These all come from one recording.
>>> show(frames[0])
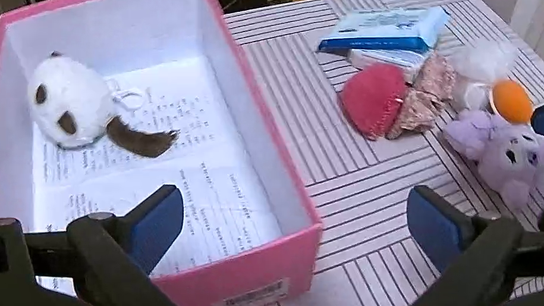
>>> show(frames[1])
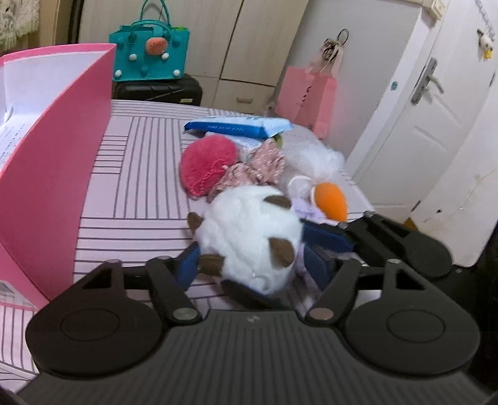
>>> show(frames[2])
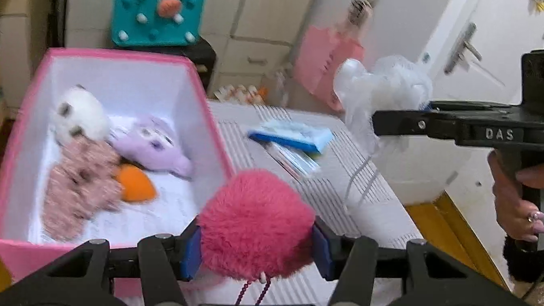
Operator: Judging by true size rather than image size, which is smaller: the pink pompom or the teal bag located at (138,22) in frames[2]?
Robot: pink pompom
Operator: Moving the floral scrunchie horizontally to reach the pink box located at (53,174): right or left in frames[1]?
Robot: left
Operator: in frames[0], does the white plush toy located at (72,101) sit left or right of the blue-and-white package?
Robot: left
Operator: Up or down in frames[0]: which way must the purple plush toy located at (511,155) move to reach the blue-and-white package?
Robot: up
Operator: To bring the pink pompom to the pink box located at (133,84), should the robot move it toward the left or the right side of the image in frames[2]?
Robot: left
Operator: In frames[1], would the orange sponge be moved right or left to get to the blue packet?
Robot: left
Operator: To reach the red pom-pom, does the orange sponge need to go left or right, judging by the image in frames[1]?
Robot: left
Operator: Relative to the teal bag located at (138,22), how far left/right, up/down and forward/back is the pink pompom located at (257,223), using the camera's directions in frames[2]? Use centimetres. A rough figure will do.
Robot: right: 37, then down: 44, then back: 72
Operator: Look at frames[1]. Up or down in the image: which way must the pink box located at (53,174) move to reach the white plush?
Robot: down
